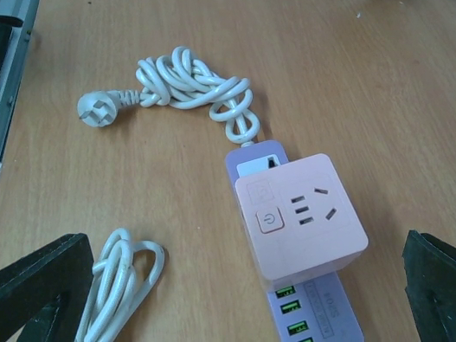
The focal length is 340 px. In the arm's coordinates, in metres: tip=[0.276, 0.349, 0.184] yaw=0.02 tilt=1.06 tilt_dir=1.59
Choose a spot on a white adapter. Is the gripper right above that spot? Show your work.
White adapter: pixel (305, 231)
Where the gripper would land: (246, 320)
Offset right in the picture ≈ 0.032 m
Offset up in the picture ≈ 0.033 m
Picture right, in the arm's axes = (cos(yaw), sin(yaw)) = (cos(0.02), sin(0.02)) = (1.000, 0.020)
Picture up, in the arm's axes = (-sin(yaw), cos(yaw)) = (-0.020, 1.000)
Move = offset right × picture right + offset up × picture up = 0.032 × (1.000, 0.020) + 0.033 × (-0.020, 1.000) = (0.031, 0.034) m
Goal = tip + move = (0.276, 0.349) + (0.031, 0.034) = (0.307, 0.383) m
Length of the move = √(0.031² + 0.034²) = 0.046 m
Lined up (within 0.02 m)? 0.046 ≥ 0.02, so no
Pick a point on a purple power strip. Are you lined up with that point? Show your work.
Purple power strip: pixel (311, 311)
Where the gripper would land: (246, 320)
Offset right in the picture ≈ 0.041 m
Offset up in the picture ≈ 0.002 m
Picture right, in the arm's axes = (cos(yaw), sin(yaw)) = (cos(0.02), sin(0.02)) = (1.000, 0.020)
Picture up, in the arm's axes = (-sin(yaw), cos(yaw)) = (-0.020, 1.000)
Move = offset right × picture right + offset up × picture up = 0.041 × (1.000, 0.020) + 0.002 × (-0.020, 1.000) = (0.041, 0.003) m
Goal = tip + move = (0.276, 0.349) + (0.041, 0.003) = (0.317, 0.352) m
Length of the move = √(0.041² + 0.003²) = 0.041 m
Lined up (within 0.02 m)? 0.041 ≥ 0.02, so no
